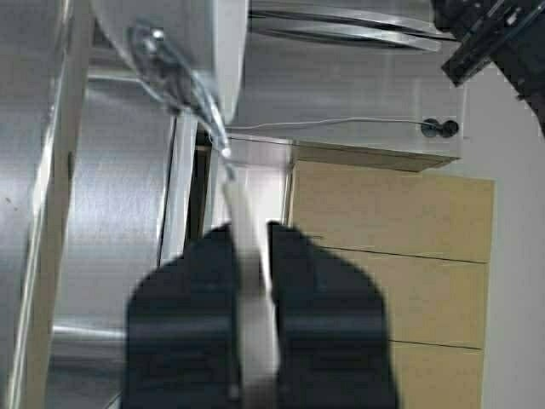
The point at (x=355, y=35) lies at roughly 158.4 cm from the camera.
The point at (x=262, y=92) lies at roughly 163.1 cm from the camera.
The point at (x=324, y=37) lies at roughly 161.1 cm from the camera.
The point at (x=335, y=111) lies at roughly 162.5 cm from the camera.
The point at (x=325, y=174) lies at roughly 189.7 cm from the camera.
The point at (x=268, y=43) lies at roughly 163.8 cm from the camera.
